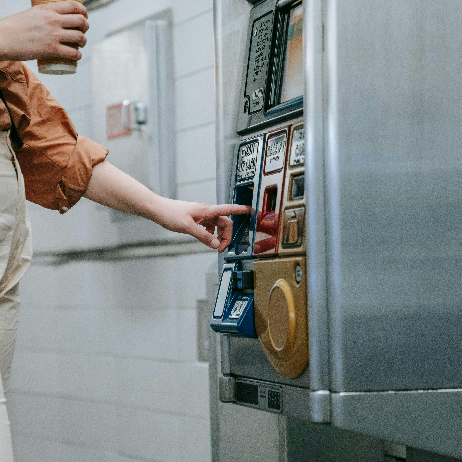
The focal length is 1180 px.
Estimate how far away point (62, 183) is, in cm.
217.5
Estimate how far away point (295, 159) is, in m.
2.037
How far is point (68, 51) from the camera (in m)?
1.871
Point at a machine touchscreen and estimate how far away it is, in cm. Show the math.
Pixel: (293, 58)
Edge pixels: (291, 99), (298, 5)
Span in the image = sqrt((298 - 291)**2 + (99 - 5)**2) = 94 px
True span ~ 17.0 cm
Depth = focal length * true span / span in the image = 1180 * 17.0 / 94 = 213.4 cm
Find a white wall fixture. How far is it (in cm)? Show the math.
Pixel: (137, 101)
Edge pixels: (132, 25), (146, 186)
Span in the image = sqrt((146 - 132)**2 + (186 - 25)**2) = 162 px
True span ~ 45.0 cm
Depth = focal length * true span / span in the image = 1180 * 45.0 / 162 = 327.8 cm
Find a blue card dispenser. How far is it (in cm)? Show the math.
Pixel: (234, 302)
Edge pixels: (234, 333), (235, 262)
Span in the image = sqrt((235 - 234)**2 + (333 - 262)**2) = 71 px
True span ~ 13.2 cm
Depth = focal length * true span / span in the image = 1180 * 13.2 / 71 = 219.4 cm
